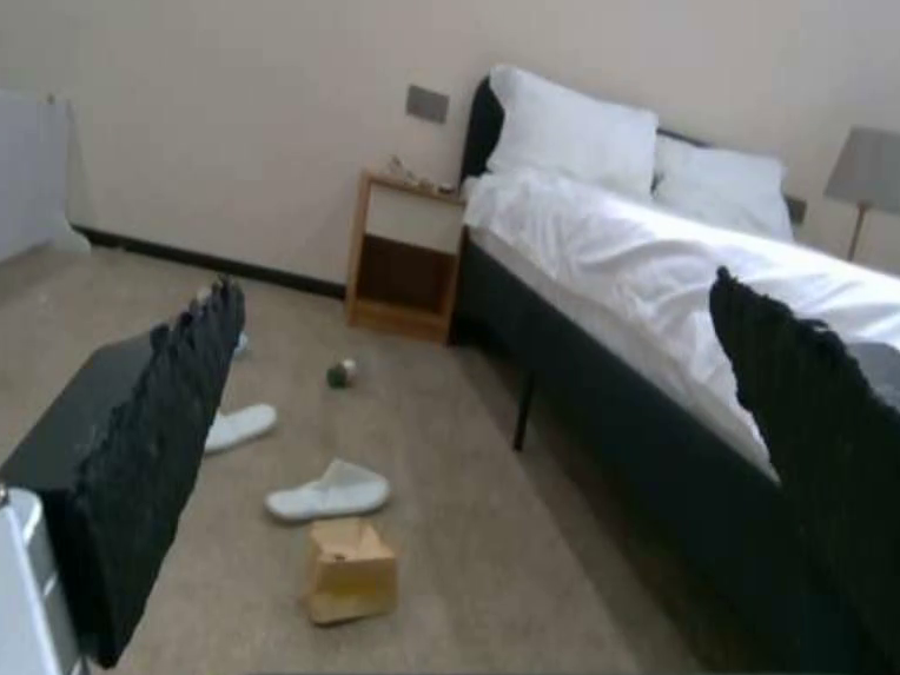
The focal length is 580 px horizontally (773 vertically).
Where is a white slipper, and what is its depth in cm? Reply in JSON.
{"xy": [348, 489], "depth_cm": 115.9}
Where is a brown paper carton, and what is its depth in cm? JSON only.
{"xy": [351, 581], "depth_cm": 88.6}
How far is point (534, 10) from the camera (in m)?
2.46
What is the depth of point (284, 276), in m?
2.46
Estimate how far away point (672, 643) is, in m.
1.04
